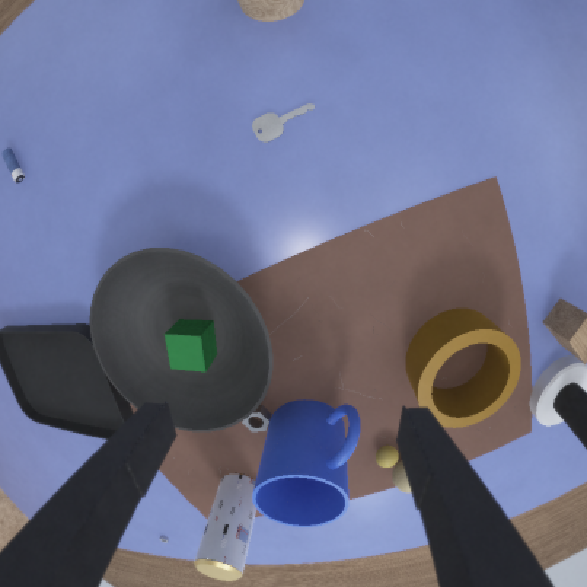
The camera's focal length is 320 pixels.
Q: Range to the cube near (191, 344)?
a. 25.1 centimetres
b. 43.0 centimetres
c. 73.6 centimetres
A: a
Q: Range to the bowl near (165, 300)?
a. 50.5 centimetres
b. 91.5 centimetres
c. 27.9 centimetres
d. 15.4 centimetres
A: c
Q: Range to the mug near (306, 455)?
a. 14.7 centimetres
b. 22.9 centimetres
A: b
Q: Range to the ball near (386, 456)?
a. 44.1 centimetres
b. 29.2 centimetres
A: b
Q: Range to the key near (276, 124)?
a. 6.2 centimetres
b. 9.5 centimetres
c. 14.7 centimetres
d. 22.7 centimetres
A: d
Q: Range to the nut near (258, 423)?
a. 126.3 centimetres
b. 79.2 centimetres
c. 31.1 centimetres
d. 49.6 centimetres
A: c
